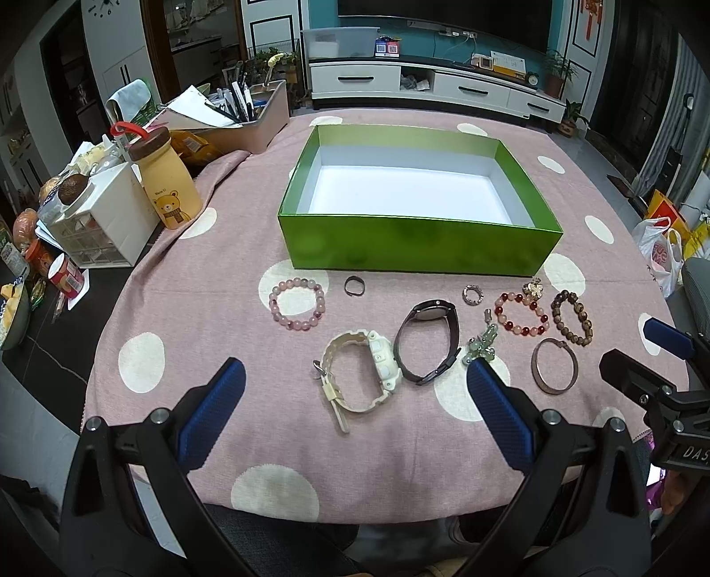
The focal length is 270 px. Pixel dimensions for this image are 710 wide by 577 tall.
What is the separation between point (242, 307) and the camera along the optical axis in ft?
0.827

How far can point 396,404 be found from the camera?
0.199m

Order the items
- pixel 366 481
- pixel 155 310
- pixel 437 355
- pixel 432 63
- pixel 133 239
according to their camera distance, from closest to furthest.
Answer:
pixel 366 481
pixel 437 355
pixel 155 310
pixel 133 239
pixel 432 63

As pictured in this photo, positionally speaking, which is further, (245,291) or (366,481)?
(245,291)

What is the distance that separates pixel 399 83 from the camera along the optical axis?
1473 millimetres

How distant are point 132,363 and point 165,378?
56mm

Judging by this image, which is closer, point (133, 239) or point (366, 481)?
point (366, 481)

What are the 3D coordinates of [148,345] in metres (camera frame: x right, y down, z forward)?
(-0.218, 0.067, 0.223)

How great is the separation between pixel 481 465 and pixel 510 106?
88.36 inches

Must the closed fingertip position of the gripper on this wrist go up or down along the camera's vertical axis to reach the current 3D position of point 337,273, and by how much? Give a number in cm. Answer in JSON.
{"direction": "up", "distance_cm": 4.3}

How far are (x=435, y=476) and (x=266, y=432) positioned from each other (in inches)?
5.36

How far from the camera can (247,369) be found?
0.215m

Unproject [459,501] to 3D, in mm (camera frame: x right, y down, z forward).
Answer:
(81, 169, 147)

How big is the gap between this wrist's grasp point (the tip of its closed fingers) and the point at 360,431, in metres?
0.098

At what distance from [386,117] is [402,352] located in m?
0.503

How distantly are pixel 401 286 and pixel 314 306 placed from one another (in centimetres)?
8.6

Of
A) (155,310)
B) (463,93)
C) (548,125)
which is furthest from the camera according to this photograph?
(548,125)

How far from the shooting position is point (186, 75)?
1890 millimetres

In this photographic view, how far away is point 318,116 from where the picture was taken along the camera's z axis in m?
0.519

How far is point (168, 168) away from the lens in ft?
0.874

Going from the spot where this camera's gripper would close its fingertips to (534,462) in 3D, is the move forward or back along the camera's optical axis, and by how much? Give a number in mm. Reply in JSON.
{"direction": "back", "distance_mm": 81}

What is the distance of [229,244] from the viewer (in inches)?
11.88

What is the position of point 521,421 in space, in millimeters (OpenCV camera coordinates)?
(52, 44, 65)

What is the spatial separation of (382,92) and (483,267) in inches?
70.27

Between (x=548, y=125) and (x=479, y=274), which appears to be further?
(x=548, y=125)

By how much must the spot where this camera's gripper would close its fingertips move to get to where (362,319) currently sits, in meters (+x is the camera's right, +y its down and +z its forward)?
(0.007, 0.000, 0.113)

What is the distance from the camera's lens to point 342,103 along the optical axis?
5.290 ft
